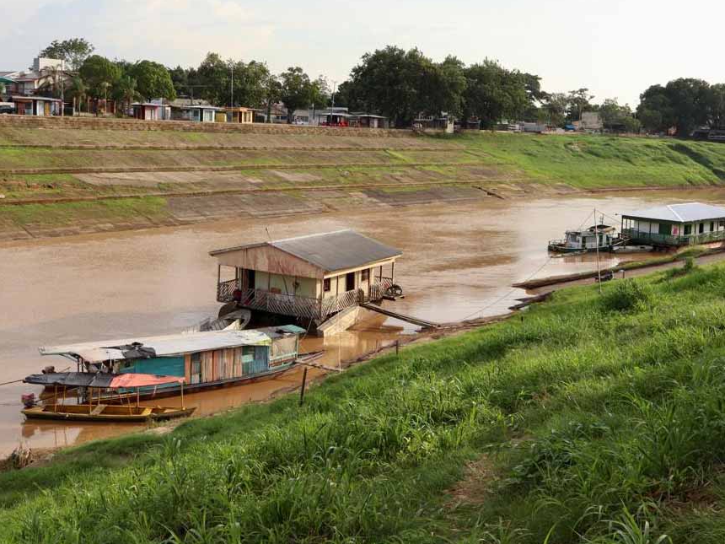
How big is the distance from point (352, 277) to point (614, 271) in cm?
1340

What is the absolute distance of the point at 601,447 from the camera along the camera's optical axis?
825cm

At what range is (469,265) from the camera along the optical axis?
42691mm

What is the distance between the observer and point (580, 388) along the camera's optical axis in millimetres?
11000

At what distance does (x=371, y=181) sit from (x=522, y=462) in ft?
209

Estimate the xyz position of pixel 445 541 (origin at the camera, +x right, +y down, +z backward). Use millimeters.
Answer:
(734, 2382, -7505)

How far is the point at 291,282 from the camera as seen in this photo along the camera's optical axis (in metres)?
28.4

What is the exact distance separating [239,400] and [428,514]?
14.0 metres

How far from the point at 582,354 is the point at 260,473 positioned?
625cm

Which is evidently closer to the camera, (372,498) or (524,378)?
(372,498)

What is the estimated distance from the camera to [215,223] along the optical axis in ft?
175

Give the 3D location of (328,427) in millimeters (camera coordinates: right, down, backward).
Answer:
(-438, 1984, -10781)

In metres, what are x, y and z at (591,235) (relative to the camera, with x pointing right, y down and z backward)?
(12.60, -2.00, -46.98)

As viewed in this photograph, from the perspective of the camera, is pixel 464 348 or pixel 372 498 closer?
pixel 372 498

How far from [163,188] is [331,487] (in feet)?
165

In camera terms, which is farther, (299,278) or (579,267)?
(579,267)

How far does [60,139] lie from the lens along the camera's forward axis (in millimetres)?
60863

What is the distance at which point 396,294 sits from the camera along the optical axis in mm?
33321

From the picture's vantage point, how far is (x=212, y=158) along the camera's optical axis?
6704 centimetres

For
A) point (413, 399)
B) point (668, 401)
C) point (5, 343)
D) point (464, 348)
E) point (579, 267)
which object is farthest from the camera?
point (579, 267)

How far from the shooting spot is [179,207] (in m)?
53.9

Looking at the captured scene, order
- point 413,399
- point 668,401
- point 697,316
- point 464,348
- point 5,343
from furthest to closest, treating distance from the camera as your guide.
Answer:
1. point 5,343
2. point 464,348
3. point 697,316
4. point 413,399
5. point 668,401

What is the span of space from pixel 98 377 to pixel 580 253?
107 feet
